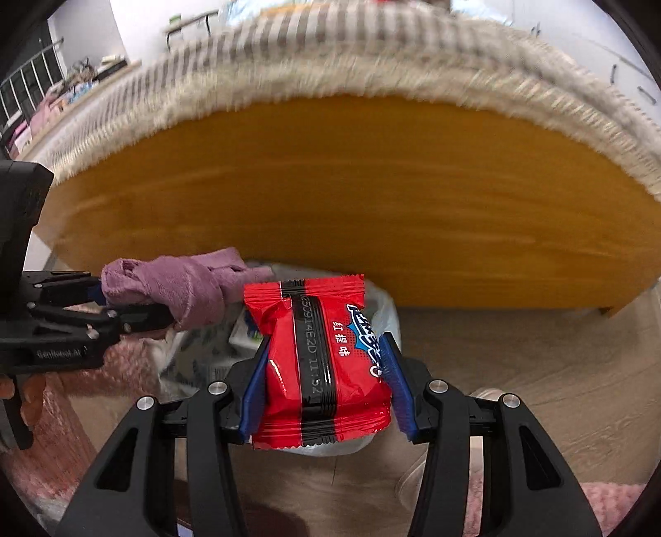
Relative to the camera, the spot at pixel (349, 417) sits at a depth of 0.091 metres.
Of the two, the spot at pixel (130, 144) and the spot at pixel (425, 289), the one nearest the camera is the spot at pixel (130, 144).
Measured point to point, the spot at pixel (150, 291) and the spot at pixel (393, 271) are 0.269 metres apart.
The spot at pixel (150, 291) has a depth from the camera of 0.134 metres.
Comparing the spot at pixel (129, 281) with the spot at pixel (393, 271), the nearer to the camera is the spot at pixel (129, 281).
